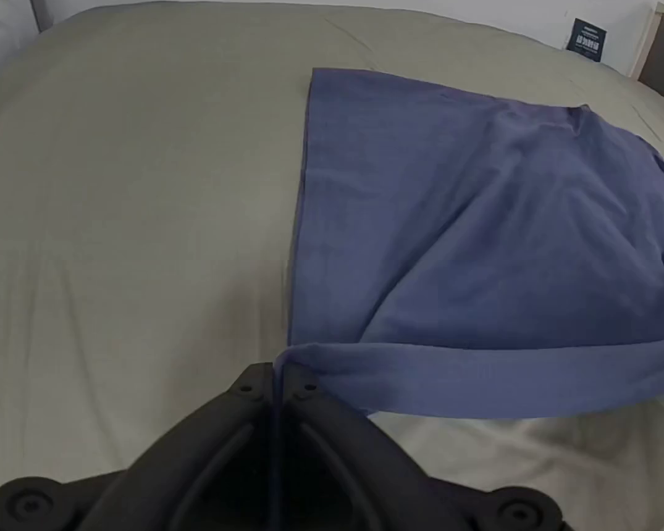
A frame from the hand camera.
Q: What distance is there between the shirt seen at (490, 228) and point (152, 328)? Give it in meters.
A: roughly 0.263 m
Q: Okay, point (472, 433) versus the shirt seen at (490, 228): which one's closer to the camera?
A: point (472, 433)
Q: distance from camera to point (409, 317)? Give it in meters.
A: roughly 0.220 m
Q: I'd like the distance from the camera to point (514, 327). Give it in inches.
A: roughly 8.8 in
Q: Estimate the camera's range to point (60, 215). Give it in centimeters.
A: roughly 25.0 cm
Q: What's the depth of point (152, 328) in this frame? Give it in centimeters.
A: roughly 21.1 cm
